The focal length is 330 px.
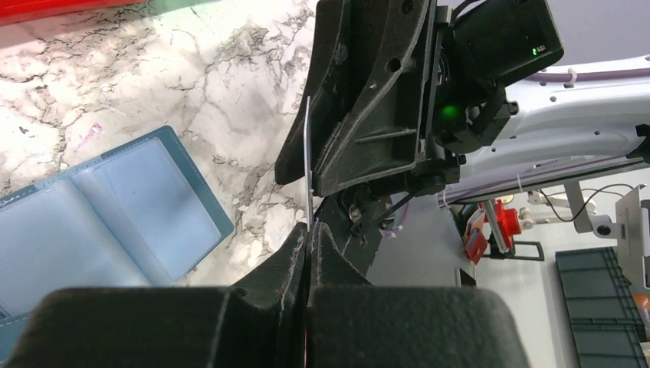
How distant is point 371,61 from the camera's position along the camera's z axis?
0.201 metres

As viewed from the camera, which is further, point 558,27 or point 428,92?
point 558,27

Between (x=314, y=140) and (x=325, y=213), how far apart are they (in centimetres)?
23.7

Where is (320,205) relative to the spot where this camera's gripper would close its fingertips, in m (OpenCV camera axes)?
(-0.003, 0.004, 0.270)

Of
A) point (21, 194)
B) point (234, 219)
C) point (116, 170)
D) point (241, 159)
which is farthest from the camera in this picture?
point (241, 159)

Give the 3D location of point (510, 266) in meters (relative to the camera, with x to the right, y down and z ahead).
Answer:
(1.435, 0.617, 2.592)

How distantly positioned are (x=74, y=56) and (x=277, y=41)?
0.245 metres

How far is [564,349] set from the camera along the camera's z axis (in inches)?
86.09

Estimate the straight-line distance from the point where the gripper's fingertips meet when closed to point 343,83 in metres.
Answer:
0.104

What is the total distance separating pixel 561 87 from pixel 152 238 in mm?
376

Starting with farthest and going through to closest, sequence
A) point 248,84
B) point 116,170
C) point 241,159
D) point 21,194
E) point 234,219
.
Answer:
point 248,84 → point 241,159 → point 234,219 → point 116,170 → point 21,194

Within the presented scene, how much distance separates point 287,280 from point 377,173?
0.416 feet

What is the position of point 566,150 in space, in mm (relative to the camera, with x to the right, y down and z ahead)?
(277, -43, 383)

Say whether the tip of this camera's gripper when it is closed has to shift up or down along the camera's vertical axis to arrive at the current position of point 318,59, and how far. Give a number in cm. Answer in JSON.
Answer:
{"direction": "up", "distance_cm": 9.8}

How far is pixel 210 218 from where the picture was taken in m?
0.275

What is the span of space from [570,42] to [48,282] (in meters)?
0.746

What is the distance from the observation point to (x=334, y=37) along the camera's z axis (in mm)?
200

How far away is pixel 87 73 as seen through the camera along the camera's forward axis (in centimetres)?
23.0

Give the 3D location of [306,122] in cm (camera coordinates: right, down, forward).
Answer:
(-1.2, -3.5, 18.0)

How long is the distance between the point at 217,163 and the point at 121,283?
12.9 centimetres

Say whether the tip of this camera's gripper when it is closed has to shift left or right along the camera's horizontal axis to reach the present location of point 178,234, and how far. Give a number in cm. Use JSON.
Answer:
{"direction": "left", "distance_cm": 10.5}

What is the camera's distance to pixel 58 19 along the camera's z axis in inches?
8.74

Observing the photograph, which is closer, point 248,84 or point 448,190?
point 248,84

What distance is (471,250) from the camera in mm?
888

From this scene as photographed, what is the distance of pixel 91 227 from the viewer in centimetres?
20.3

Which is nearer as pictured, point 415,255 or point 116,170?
point 116,170

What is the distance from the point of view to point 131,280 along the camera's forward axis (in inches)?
8.43
